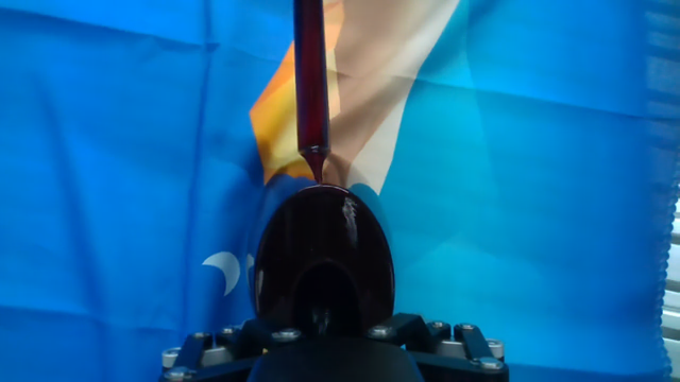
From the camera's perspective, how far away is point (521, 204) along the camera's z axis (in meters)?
0.39

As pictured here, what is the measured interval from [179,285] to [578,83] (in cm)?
36.6

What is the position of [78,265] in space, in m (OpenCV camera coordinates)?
(-0.207, 0.062, 0.376)

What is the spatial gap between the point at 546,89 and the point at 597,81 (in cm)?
4.4

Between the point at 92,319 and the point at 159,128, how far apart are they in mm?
158

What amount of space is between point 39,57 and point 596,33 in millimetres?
458

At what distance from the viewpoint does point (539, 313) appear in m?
0.39

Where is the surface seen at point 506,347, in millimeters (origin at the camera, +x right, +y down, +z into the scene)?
(130, 128, 383)

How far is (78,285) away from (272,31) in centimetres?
25.3

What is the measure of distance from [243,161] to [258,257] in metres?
0.17

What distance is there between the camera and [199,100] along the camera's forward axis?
38.9 centimetres

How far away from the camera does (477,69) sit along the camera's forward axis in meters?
0.40

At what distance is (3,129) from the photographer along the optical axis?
0.38m

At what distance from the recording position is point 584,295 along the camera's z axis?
1.276 feet

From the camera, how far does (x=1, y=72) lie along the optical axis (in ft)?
1.26

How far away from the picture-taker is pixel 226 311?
37.4 cm

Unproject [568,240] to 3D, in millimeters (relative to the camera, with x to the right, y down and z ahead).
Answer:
(184, 44, 392)

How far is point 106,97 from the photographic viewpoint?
387 millimetres
